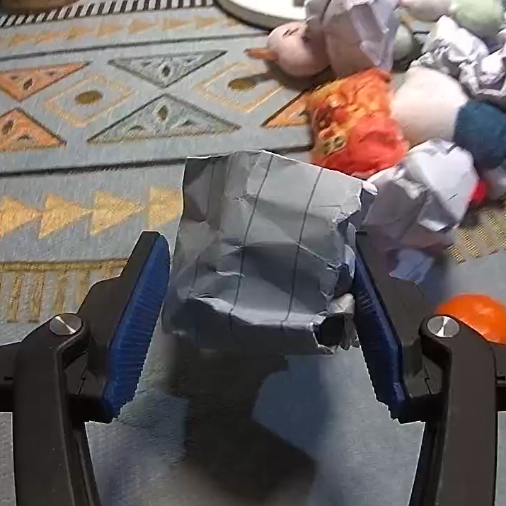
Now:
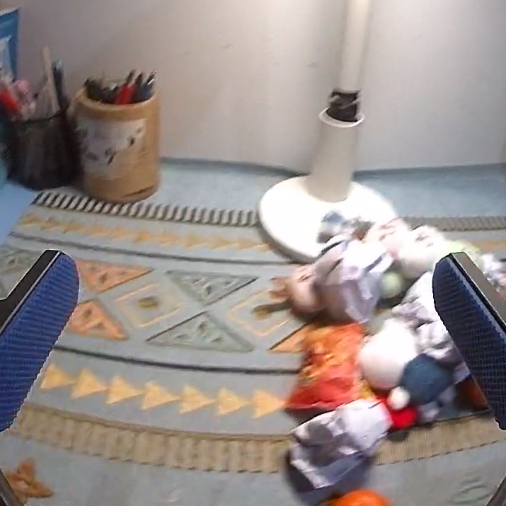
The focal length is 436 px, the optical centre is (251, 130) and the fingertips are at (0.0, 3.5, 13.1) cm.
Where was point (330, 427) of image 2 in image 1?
[402, 185]
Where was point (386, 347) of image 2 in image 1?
[426, 93]
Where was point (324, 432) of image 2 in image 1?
[395, 194]
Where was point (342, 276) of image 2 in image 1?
[348, 1]
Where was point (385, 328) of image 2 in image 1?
[413, 77]
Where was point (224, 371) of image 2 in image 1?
[203, 160]
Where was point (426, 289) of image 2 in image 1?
[451, 29]
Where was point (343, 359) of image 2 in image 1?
[374, 109]
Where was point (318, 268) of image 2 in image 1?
[310, 8]
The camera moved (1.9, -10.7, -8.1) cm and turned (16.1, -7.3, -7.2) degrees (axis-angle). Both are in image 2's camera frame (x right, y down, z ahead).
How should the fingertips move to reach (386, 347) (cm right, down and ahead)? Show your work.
Same point in image 1: (426, 93)
Lens distortion: too large to triangulate
Depth by eye ≈ 28.4 cm
Right of the camera ≈ 10.1 cm
Down from the camera ≈ 16.1 cm
Offset = (right, down, depth) - fingertips = (10.1, 16.1, 28.4) - (0.0, 3.5, 13.1) = (10.1, 12.6, 15.3) cm
Between the fingers? no
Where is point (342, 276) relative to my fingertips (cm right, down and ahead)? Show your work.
Same point in image 1: (348, 1)
Lens distortion: too large to triangulate
Depth by eye ≈ 31.1 cm
Right of the camera ≈ 6.9 cm
Down from the camera ≈ 11.0 cm
Offset = (right, down, depth) - fingertips = (6.9, 11.0, 31.1) - (0.0, 3.5, 13.1) = (6.9, 7.5, 18.0) cm
Between the fingers? no
